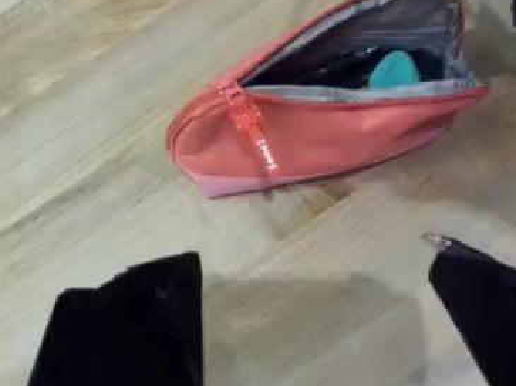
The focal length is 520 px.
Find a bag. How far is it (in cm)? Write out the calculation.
Location: (286, 124)
Edges: (173, 158), (459, 43)
Size in pixels = √((459 − 173)² + (158 − 43)²) = 308 px
True size ≈ 22.9 cm
Distance from the camera = focal length × true size ÷ size in pixels = 520 × 22.9 ÷ 308 = 38.7 cm
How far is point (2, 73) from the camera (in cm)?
47.3
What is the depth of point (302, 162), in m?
0.378
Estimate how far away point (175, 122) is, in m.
0.380
